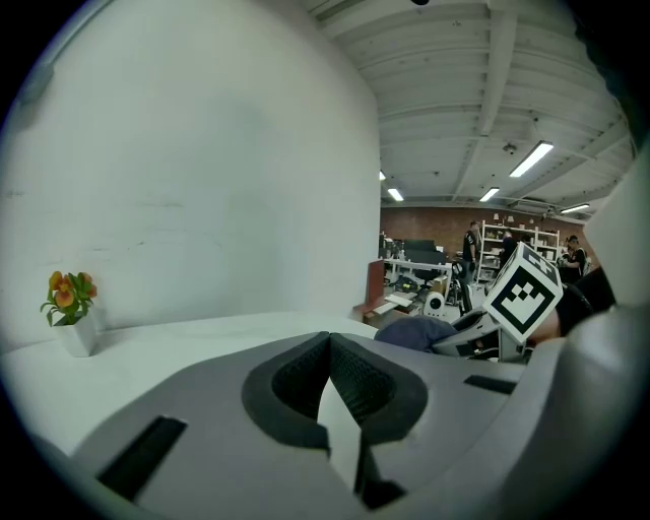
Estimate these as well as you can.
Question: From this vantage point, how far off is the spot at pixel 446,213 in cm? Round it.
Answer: 406 cm

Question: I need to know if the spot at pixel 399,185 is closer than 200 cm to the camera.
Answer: no

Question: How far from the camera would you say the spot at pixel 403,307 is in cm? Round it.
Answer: 109 cm

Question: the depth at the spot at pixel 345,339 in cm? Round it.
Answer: 9 cm

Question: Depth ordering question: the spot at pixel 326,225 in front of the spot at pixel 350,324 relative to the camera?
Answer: no

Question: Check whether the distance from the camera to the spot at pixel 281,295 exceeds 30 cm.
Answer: yes

